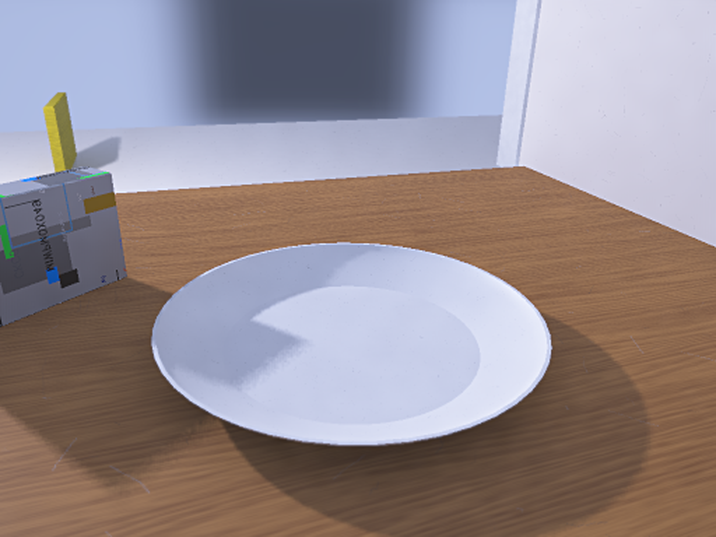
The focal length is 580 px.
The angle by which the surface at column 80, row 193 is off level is 90°.
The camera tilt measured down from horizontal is 24°.
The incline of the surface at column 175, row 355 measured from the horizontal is 31°.
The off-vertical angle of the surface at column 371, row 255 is 55°.
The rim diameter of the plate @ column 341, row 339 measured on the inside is 8 in.
